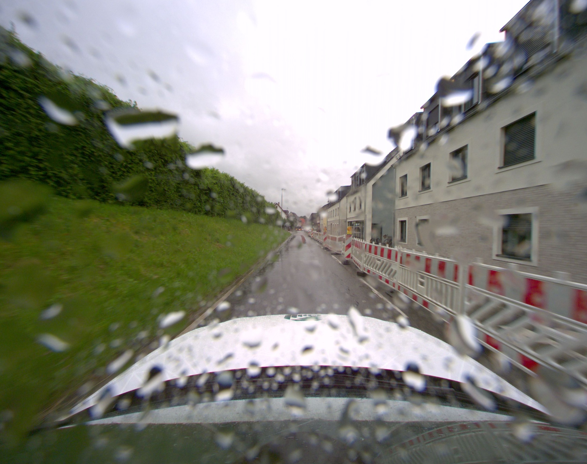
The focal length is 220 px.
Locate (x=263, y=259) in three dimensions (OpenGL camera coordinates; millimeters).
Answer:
(-1500, -1358, -11304)

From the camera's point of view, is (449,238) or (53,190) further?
(449,238)

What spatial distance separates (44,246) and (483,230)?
37.6 ft

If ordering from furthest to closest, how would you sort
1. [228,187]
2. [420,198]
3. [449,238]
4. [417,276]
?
[228,187]
[420,198]
[449,238]
[417,276]

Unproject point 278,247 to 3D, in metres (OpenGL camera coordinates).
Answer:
(-1.38, -1.38, -20.95)

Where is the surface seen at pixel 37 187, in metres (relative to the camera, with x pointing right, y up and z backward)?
(-6.00, 1.03, -5.41)

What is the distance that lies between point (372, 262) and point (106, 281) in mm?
6030

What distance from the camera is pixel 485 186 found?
25.5 ft

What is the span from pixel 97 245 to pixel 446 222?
11940 millimetres

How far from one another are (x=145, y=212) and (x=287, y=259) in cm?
612

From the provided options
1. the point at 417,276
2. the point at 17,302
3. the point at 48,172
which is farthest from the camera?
the point at 48,172

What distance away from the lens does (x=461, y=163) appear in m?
9.15

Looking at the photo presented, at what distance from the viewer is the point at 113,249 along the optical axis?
15.0 feet

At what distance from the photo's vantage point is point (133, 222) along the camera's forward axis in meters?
6.02

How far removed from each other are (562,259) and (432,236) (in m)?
5.53

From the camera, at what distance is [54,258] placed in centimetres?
355

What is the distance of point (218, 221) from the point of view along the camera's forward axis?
1370 cm

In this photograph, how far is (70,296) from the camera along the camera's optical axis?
3.10 metres

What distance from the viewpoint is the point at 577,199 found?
514cm

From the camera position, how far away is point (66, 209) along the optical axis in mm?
4627

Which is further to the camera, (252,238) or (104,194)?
(252,238)

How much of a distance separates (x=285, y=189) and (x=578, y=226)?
34391 mm

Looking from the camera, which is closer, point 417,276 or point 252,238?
point 417,276
